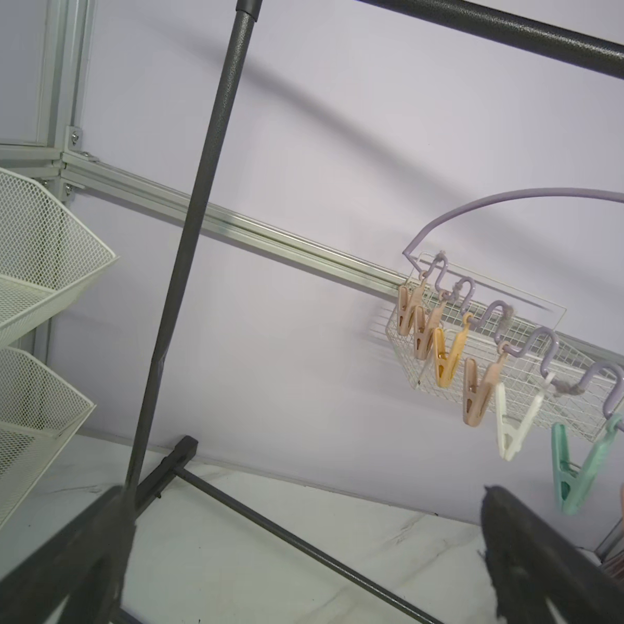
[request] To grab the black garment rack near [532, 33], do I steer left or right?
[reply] Right.
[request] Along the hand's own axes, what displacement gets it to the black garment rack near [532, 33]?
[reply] Right: 6.3 inches, then up: 5.5 inches, then forward: 9.7 inches.
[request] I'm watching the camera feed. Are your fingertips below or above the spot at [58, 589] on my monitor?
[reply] Above.
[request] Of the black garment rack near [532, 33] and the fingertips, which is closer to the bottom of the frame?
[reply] The fingertips.
